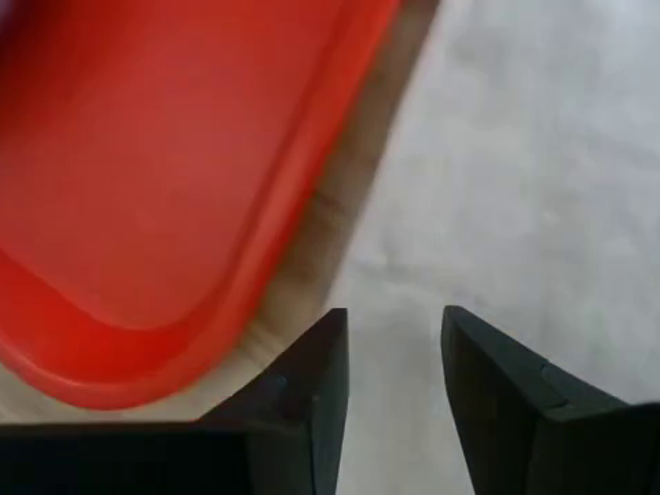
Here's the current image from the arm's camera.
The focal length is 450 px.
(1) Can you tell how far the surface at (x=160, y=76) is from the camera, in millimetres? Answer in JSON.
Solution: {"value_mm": 165}
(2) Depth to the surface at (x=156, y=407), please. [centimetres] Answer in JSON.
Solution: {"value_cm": 16.9}
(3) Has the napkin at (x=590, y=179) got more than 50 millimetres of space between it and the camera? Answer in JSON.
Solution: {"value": true}
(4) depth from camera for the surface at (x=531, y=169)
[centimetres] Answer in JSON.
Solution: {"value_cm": 11.7}
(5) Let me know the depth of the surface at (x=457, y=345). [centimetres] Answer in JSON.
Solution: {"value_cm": 8.7}
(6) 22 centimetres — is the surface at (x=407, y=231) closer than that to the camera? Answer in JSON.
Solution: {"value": true}
